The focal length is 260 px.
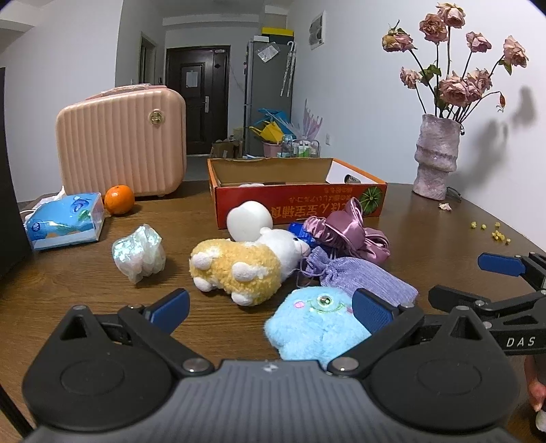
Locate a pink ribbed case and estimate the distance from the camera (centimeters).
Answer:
(123, 143), 43.3 centimeters

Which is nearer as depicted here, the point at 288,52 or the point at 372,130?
the point at 372,130

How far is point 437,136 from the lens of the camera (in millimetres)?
548

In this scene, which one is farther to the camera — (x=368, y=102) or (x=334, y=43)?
(x=334, y=43)

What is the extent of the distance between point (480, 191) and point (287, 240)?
76.0cm

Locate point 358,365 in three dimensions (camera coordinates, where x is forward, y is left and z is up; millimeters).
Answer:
(59, -23, -37)

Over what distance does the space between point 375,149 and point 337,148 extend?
1.641 ft

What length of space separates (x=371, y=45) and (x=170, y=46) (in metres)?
4.016

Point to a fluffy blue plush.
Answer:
(317, 324)

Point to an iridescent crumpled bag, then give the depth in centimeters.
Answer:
[138,252], 25.1 centimeters

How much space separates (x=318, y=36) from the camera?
1745 millimetres

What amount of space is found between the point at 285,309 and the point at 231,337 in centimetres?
5.8

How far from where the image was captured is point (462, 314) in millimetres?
77

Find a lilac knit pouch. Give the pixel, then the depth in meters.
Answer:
(369, 278), 0.238 meters

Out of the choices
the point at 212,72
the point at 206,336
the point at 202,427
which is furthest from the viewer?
the point at 212,72

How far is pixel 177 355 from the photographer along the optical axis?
63 millimetres

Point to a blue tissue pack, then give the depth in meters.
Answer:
(65, 219), 0.303 meters

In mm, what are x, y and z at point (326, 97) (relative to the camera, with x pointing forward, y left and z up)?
(1833, -438, 1056)

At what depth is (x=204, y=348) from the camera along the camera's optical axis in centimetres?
20.3

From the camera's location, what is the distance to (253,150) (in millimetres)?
3017

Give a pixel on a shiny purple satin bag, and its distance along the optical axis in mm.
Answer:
[348, 235], 260 mm

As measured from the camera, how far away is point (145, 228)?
27.7 centimetres

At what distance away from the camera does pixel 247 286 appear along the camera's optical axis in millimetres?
231
